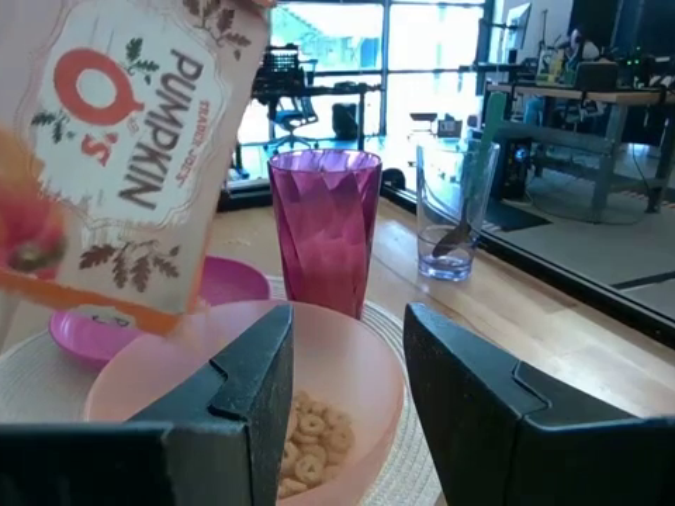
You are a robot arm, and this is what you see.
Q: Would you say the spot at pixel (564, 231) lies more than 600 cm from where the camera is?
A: Nope.
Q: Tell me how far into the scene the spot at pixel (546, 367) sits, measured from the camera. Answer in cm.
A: Approximately 37.5 cm.
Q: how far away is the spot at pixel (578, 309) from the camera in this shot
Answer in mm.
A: It's about 458 mm away.
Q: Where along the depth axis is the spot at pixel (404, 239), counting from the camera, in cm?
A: Around 63.5 cm.
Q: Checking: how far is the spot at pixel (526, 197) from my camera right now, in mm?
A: Its depth is about 3658 mm.
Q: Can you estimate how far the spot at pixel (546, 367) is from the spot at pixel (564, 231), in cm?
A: Estimated: 292.1 cm.
